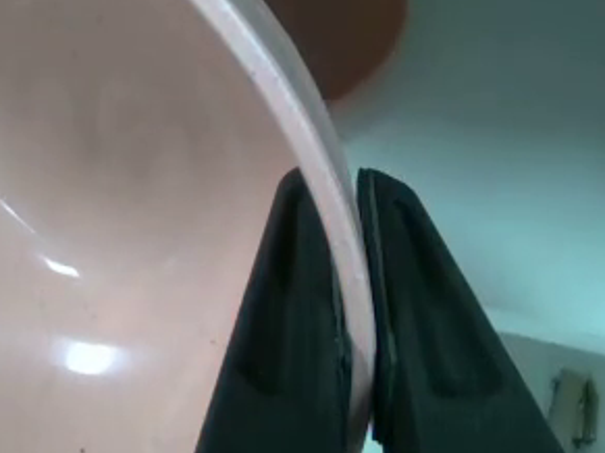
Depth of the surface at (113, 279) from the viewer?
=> Depth: 16.1 cm.
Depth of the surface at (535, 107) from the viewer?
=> Depth: 31.2 cm.
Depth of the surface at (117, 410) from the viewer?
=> Depth: 15.6 cm.
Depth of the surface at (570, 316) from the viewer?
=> Depth: 25.7 cm.
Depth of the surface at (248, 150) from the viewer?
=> Depth: 13.3 cm.
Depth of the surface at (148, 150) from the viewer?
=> Depth: 14.7 cm.
